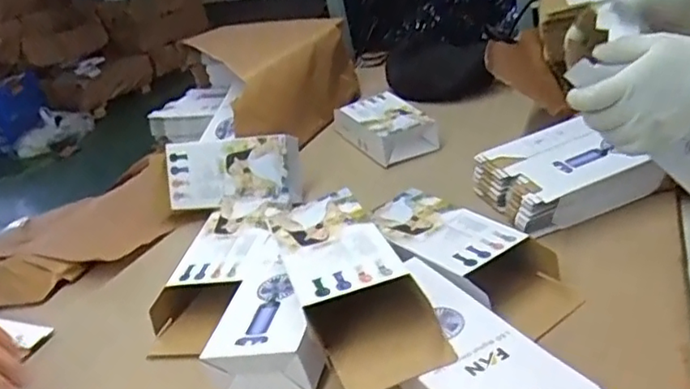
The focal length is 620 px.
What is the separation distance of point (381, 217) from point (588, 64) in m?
0.286

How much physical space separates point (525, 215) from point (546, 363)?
10.45 inches

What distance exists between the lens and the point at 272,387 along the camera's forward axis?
56.8cm

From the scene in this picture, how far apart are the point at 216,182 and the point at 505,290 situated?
43.9cm

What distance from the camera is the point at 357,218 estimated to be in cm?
62.0

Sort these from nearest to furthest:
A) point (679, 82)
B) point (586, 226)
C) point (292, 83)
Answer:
point (679, 82) → point (586, 226) → point (292, 83)

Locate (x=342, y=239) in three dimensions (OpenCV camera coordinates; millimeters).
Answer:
(-2, 43, 590)

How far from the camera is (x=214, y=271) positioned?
2.288 ft

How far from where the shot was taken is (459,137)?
112.7 cm

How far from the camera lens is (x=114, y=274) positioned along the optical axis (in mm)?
848

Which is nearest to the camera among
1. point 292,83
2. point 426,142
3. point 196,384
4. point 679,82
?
point 679,82

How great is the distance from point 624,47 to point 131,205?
2.343 feet

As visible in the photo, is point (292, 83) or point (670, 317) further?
point (292, 83)

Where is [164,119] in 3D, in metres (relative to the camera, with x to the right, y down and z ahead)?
(-0.333, -0.137, 1.167)

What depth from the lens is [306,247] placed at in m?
0.587

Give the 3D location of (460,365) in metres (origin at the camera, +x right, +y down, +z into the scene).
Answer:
(0.092, 0.136, 0.488)

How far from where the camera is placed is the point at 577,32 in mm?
602

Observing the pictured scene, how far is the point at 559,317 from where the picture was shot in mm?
612

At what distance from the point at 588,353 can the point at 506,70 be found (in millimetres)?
415

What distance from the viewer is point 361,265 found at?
54.5cm

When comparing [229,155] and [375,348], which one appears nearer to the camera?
[375,348]

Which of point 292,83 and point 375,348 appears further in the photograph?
point 292,83

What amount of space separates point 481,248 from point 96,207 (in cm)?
61.4
